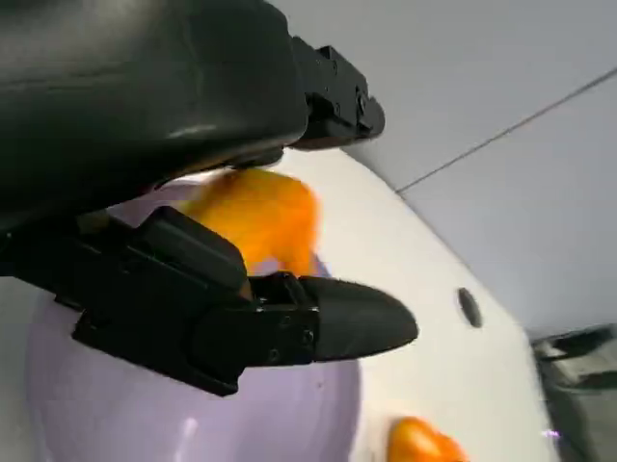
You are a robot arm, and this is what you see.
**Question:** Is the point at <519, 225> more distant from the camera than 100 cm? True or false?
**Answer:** False

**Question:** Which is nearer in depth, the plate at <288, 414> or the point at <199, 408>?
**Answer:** Should be the point at <199, 408>.

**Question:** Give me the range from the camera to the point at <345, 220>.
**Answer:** Roughly 38.1 cm.

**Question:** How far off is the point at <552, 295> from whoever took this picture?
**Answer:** The point at <552, 295> sits about 54.4 cm away.

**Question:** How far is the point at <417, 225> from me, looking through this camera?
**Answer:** 48.7 cm or so.

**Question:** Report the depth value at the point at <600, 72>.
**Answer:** The camera is 35.9 cm from the point at <600, 72>.

